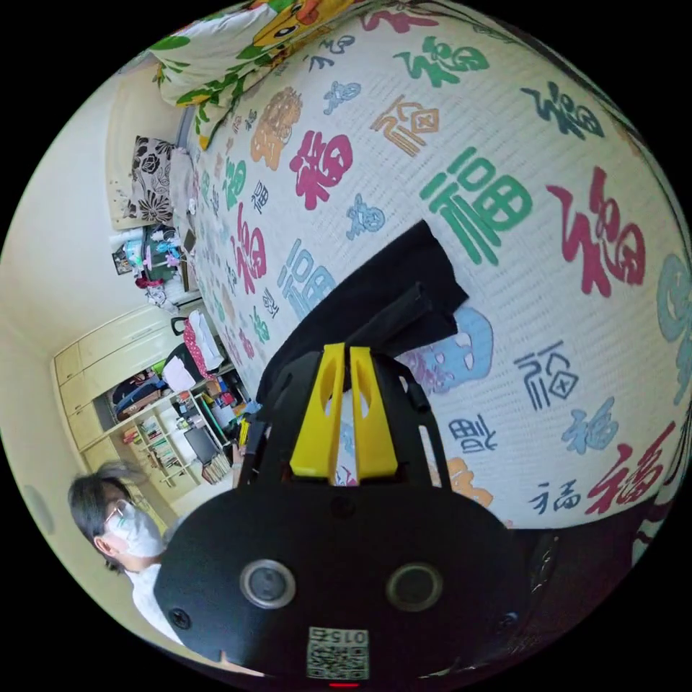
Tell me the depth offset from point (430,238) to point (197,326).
125.2 centimetres.
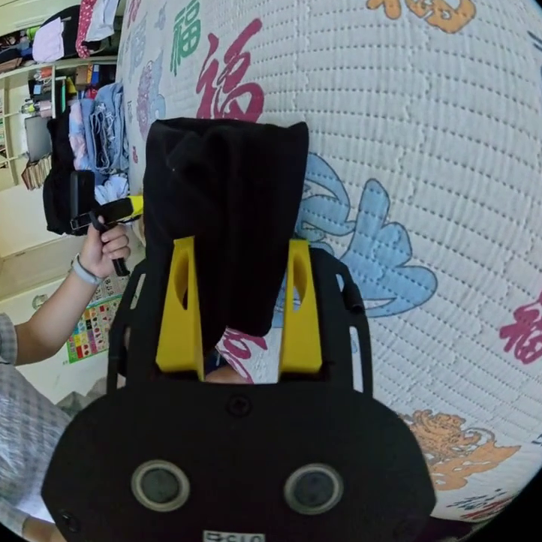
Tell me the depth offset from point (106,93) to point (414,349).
-21.1 centimetres.
